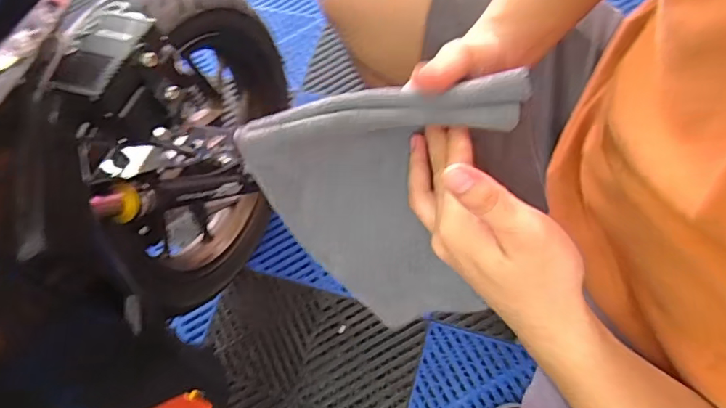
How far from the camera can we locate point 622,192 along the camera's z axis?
0.376 metres

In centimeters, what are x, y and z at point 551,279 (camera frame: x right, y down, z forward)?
(10.4, 4.1, 28.0)

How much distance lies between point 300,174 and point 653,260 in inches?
10.37

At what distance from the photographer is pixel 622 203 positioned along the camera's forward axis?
15.04 inches

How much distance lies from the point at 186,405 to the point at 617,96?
601mm

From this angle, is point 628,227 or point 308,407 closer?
point 628,227

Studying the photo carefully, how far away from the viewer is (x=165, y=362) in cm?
53.1

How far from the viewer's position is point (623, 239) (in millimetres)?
398

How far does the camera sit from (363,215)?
1.243 feet

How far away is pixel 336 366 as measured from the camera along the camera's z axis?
35.69 inches

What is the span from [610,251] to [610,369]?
0.146 m

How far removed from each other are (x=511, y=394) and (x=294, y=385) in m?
0.373

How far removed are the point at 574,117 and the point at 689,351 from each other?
213 mm

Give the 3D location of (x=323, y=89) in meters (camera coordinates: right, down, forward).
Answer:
(-0.087, -0.252, 1.120)

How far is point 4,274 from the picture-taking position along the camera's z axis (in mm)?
400

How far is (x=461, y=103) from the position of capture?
319 mm

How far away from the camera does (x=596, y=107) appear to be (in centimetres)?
44.4

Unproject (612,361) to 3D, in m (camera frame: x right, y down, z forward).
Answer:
(0.147, 0.093, 0.300)

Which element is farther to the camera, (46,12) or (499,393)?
(499,393)

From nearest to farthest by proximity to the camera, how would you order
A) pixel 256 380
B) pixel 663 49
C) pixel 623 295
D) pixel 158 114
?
pixel 663 49 → pixel 158 114 → pixel 623 295 → pixel 256 380

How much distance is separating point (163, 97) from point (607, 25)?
414mm

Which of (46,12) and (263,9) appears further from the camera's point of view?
(263,9)

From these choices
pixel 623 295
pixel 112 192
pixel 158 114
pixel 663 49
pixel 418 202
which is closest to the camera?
pixel 663 49
